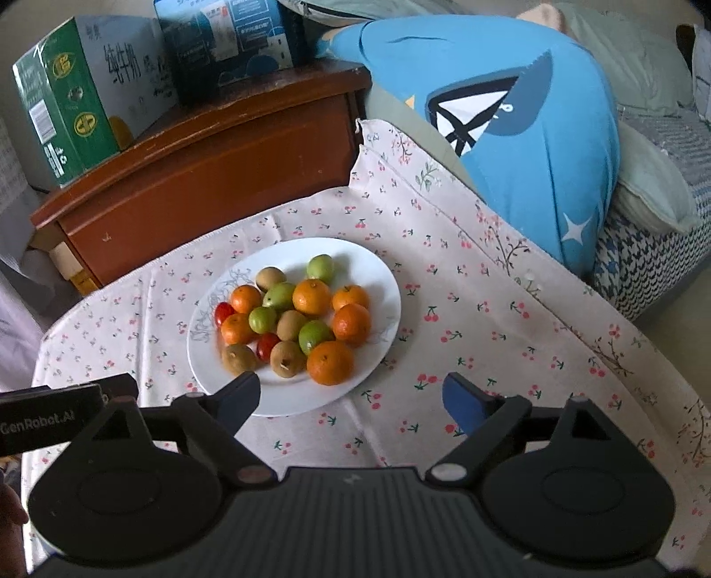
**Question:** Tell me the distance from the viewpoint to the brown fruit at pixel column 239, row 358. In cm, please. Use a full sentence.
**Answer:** The depth of the brown fruit at pixel column 239, row 358 is 25.7 centimeters.

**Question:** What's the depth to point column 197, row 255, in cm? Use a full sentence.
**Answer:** From the viewpoint of this photo, point column 197, row 255 is 40.6 centimeters away.

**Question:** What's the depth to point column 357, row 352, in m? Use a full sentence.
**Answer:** The depth of point column 357, row 352 is 0.261 meters.

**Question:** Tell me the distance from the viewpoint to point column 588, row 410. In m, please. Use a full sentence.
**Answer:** Point column 588, row 410 is at a depth of 0.068 meters.

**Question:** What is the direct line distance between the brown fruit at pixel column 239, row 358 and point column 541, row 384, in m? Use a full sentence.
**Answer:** The brown fruit at pixel column 239, row 358 and point column 541, row 384 sit about 0.241 meters from each other.

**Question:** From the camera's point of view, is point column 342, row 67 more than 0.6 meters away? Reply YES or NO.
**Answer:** NO

